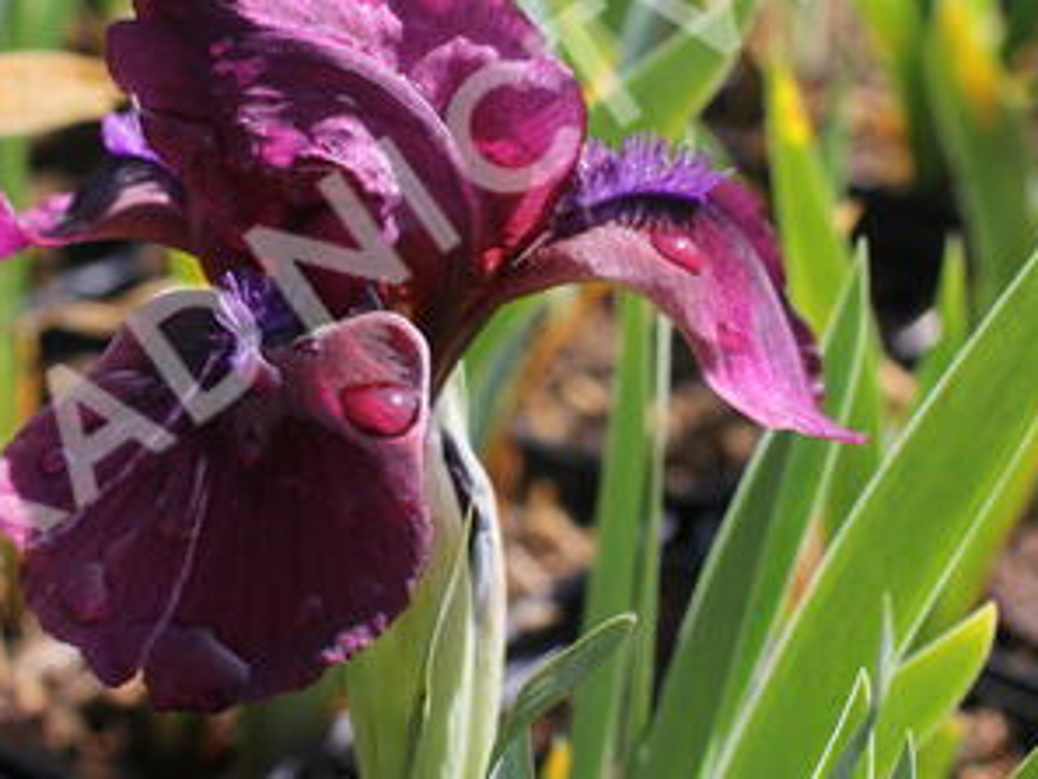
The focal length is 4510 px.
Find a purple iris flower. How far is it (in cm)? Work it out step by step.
Pixel: (333, 298)
Opposite edges: (47, 620), (543, 47)
Size in the image = √((543 - 47)² + (620 - 47)²) = 758 px
Real size ≈ 5.7 cm
Distance = focal length × real size / size in the image = 4510 × 5.7 / 758 = 33.9 cm
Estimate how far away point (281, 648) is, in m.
0.32
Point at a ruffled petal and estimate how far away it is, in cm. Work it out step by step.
Pixel: (347, 106)
Opposite edges: (120, 22), (557, 193)
Size in the image = √((557 - 120)² + (193 - 22)²) = 469 px
Real size ≈ 3.5 cm
Distance = focal length × real size / size in the image = 4510 × 3.5 / 469 = 33.7 cm
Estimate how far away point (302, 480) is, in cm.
32.5
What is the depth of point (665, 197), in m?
0.35
